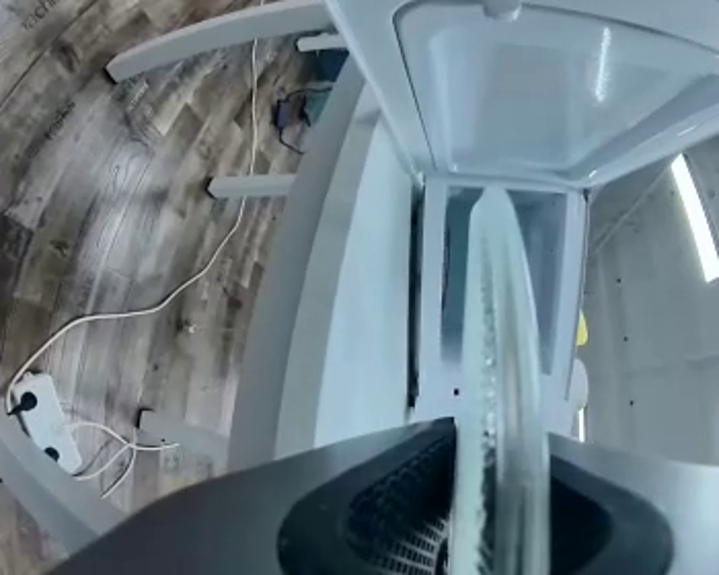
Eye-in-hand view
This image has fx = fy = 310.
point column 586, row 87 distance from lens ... 12.0 cm
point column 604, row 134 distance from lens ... 17.4 cm
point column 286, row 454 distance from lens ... 15.3 cm
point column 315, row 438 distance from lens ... 15.5 cm
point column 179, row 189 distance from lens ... 87.6 cm
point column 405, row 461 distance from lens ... 8.2 cm
